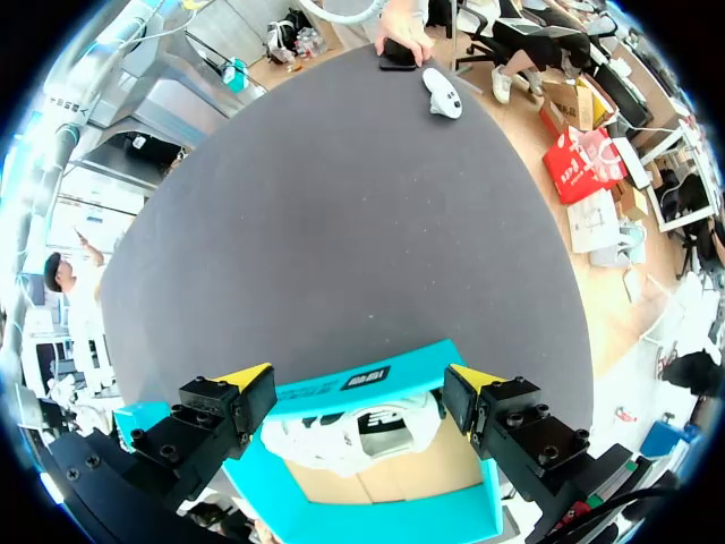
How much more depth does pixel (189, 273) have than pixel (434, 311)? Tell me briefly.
Close to 12.3 cm.
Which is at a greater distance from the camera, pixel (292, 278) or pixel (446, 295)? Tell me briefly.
Pixel (292, 278) is further.
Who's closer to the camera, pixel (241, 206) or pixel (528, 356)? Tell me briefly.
Pixel (528, 356) is the nearer one.
